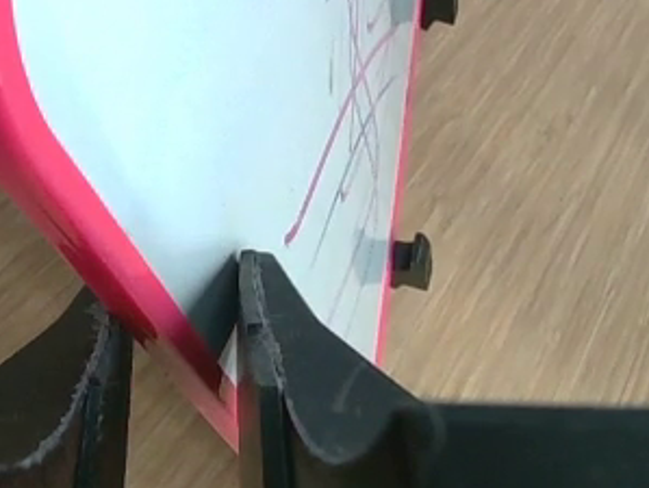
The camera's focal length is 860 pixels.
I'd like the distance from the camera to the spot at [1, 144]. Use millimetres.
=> 80 millimetres.
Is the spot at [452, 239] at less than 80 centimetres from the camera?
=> Yes.
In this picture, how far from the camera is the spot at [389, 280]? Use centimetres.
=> 35.2 centimetres.
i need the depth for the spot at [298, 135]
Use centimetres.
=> 19.2 centimetres.
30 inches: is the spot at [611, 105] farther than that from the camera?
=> No.
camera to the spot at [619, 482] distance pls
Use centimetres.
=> 3.6 centimetres.
